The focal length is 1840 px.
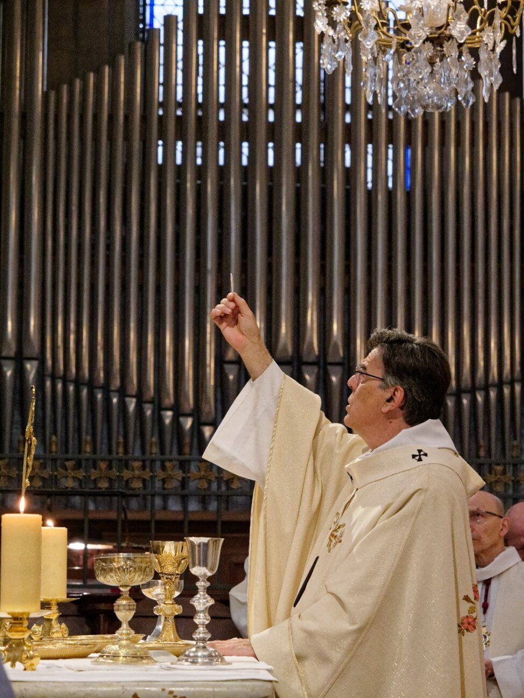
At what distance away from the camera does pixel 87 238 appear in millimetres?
10481

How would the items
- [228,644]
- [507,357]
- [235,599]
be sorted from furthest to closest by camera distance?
[507,357] → [235,599] → [228,644]

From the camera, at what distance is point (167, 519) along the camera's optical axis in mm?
10200

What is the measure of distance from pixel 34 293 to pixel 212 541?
6.70 m

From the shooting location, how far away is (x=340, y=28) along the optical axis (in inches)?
276

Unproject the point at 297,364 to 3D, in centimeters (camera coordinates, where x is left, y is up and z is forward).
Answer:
(-20, -9, 1060)

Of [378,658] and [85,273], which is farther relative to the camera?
[85,273]

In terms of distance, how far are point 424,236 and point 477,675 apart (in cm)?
674

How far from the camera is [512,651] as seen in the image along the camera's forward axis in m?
6.21

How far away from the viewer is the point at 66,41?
37.6 ft

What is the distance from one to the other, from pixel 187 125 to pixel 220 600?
2.85 meters

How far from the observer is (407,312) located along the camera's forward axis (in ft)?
35.1

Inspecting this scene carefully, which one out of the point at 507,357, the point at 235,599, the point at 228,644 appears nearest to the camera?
the point at 228,644

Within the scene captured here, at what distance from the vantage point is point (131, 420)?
402 inches

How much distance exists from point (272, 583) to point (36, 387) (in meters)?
5.35

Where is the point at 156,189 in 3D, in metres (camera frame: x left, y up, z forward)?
(0.61, 0.93, 10.64)

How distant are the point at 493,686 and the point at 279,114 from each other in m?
5.57

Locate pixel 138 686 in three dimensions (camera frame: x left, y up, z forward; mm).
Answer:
(210, -576, 3134)

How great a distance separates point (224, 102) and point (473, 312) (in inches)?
76.2

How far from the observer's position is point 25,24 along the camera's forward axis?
11.1 metres

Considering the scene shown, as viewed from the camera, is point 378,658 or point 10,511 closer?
point 378,658

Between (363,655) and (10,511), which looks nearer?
(363,655)

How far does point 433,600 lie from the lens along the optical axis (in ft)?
13.7
